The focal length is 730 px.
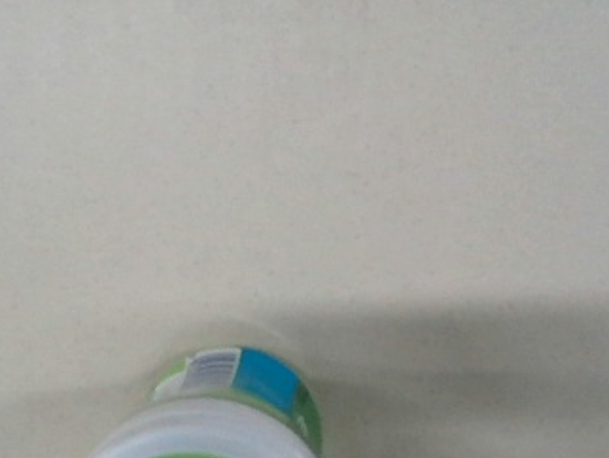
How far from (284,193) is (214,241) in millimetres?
24

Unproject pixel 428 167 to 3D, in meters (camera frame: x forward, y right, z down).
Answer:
(0.210, 0.035, -0.017)

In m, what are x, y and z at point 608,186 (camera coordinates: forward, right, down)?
(0.211, 0.085, -0.012)

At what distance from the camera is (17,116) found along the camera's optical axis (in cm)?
20.8

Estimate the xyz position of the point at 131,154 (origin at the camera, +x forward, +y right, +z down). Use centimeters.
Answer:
(20.9, -5.0, -2.2)

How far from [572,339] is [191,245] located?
11.2 centimetres

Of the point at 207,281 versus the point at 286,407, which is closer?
the point at 286,407

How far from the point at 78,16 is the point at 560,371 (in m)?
0.172

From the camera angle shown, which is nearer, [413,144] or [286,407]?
[286,407]

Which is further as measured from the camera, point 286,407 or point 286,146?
point 286,146

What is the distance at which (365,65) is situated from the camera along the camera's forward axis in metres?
0.209

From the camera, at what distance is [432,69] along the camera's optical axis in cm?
20.9

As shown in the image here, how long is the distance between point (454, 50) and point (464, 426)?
0.108 m

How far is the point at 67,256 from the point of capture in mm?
209

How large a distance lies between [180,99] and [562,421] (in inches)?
5.65

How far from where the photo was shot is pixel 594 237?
0.211 metres

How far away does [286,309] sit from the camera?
0.211 metres

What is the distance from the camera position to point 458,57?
8.23 inches

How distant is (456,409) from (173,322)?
0.281 ft

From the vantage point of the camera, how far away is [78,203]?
209 millimetres

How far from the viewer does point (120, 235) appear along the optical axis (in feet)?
0.687
